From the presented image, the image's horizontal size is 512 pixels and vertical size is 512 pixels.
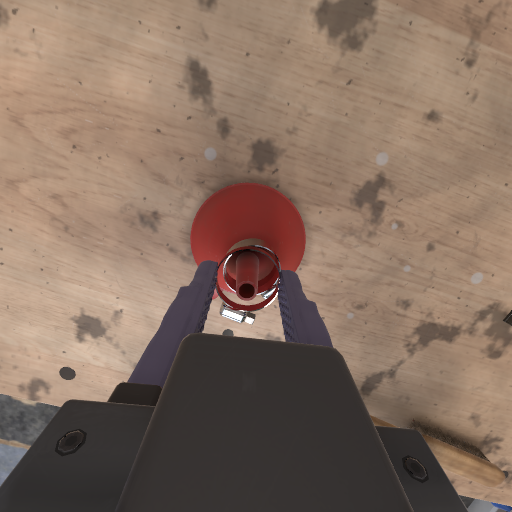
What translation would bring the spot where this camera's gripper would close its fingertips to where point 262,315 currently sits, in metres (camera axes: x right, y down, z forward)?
(0.012, 0.053, 0.117)

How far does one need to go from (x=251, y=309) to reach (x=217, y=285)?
2.7 centimetres

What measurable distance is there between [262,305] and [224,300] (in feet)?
0.083

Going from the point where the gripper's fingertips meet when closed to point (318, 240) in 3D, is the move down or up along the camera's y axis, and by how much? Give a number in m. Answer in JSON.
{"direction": "up", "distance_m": 0.030}

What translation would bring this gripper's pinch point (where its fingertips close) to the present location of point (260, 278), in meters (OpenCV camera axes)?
(0.009, 0.005, 0.049)

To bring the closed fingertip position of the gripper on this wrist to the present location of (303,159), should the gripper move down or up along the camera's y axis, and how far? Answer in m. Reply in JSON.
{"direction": "up", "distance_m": 0.105}

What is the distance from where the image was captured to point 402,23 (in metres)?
0.213

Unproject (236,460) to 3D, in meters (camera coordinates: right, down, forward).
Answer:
(-0.002, 0.023, 0.029)

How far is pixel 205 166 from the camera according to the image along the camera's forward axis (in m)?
0.240

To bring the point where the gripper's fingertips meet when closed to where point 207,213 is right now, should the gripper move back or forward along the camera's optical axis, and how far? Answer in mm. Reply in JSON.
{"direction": "forward", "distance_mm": 66}

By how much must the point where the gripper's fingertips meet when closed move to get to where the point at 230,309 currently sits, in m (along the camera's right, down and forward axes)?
(-0.011, 0.021, -0.003)

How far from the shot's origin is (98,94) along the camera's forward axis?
22.2 cm

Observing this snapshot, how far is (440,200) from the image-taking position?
0.254 meters

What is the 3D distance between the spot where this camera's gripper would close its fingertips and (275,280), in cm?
3.2

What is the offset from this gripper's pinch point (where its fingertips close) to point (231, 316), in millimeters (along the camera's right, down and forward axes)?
(-11, 25, -2)

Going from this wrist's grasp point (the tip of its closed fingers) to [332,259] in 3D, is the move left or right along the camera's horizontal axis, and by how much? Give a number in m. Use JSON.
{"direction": "right", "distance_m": 0.086}

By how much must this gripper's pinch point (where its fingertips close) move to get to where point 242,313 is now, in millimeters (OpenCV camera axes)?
(-4, 24, -2)

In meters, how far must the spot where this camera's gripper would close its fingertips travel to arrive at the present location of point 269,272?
0.052

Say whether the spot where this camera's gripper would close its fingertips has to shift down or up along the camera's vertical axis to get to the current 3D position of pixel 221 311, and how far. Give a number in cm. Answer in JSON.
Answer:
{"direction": "down", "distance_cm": 2.2}

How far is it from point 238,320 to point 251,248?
0.048 metres
